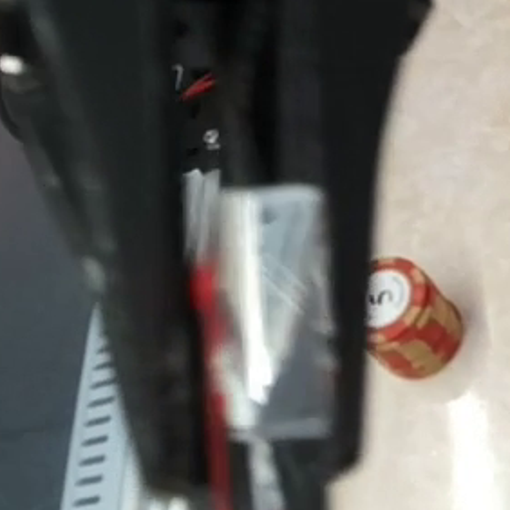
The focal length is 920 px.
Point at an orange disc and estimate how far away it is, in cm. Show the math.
Pixel: (415, 324)
Edge pixels: (415, 264), (415, 378)
Span in the image = 378 - 264 = 114 px
Actual span ~ 4.9 cm
Depth = focal length * actual span / span in the image = 920 * 4.9 / 114 = 39.5 cm
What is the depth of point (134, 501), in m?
0.416
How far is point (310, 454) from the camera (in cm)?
8.8
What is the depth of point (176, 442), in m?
0.089
